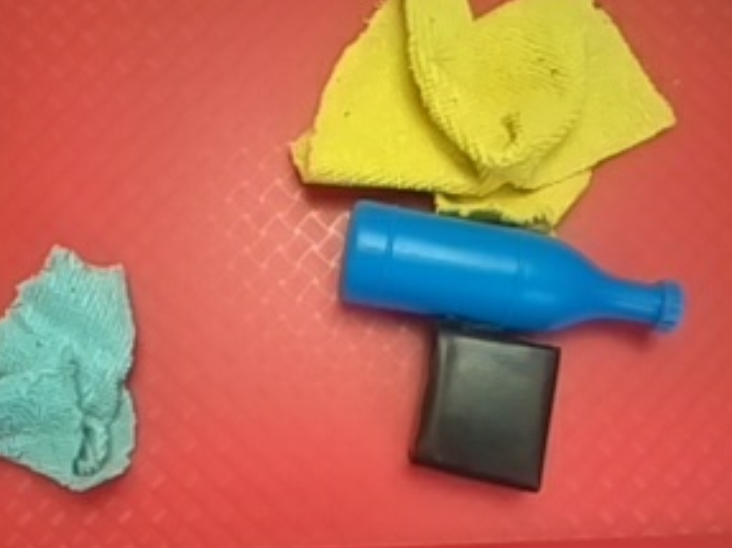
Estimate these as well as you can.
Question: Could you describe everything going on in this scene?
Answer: A blue bottle lies on its side on a red surface with a faint woven pattern, between a crumpled yellow cloth above it and a black, squarish object below it. A smaller crumpled teal cloth sits by itself at the left edge.

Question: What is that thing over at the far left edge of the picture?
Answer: It is a crumpled teal cloth.

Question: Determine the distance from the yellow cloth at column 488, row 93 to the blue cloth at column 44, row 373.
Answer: Measured point to point, the yellow cloth at column 488, row 93 and the blue cloth at column 44, row 373 are 166 millimeters apart.

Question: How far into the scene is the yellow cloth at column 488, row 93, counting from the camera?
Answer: The depth at the yellow cloth at column 488, row 93 is 284 millimeters.

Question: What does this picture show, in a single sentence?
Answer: It shows a blue bottle, a black squarish object and two crumpled cloths, one yellow and one teal, on a red patterned surface.

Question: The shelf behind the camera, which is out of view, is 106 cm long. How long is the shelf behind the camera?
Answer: The shelf is 106 cm long.

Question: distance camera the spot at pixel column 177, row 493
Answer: Measured from the camera, the spot at pixel column 177, row 493 is 274 millimeters away.

